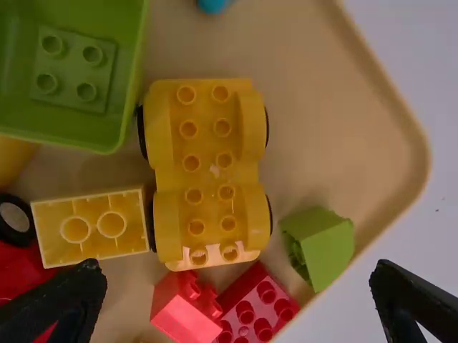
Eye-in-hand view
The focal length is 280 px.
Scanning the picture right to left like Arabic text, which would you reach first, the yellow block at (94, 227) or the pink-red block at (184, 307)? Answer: The pink-red block
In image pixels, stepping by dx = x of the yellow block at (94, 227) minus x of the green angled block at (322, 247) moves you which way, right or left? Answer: Left
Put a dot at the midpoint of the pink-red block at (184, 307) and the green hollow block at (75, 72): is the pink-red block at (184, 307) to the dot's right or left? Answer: Right
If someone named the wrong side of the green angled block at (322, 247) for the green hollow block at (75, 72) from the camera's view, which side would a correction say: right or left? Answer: Left
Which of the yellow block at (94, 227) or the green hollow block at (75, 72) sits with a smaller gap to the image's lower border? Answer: The yellow block
